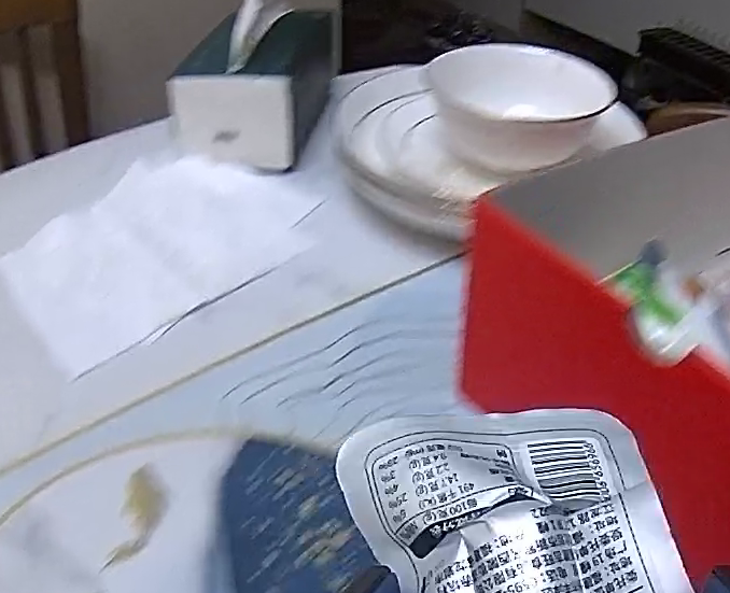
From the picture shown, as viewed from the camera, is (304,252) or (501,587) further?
(304,252)

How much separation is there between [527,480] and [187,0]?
1265 millimetres

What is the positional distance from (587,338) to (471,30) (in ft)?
8.901

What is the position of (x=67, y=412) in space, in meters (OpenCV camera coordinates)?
(-0.154, 0.054, 0.389)

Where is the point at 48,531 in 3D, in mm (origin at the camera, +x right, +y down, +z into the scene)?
(-146, 98, 332)

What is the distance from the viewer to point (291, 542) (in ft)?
1.069

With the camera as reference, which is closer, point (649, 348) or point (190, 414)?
point (649, 348)

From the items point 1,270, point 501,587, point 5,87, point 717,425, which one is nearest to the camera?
point 501,587

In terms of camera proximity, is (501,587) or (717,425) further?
(717,425)

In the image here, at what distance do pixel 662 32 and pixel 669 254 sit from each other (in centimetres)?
195.2

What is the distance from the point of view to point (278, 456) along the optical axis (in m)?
0.363

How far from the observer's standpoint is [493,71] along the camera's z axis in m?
0.514

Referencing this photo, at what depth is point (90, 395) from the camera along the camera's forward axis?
0.399m

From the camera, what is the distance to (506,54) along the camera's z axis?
20.35 inches

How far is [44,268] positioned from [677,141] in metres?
0.378

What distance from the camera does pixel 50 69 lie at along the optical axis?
110.7cm

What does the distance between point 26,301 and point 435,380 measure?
0.254m

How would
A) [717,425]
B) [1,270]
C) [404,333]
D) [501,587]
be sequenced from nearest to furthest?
[501,587] → [717,425] → [404,333] → [1,270]

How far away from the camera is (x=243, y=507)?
0.341m

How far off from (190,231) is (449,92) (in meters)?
0.183

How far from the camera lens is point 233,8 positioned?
1312mm

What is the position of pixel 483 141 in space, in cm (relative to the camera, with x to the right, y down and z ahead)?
(6.7, -9.1, 46.1)

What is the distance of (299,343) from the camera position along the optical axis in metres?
0.426
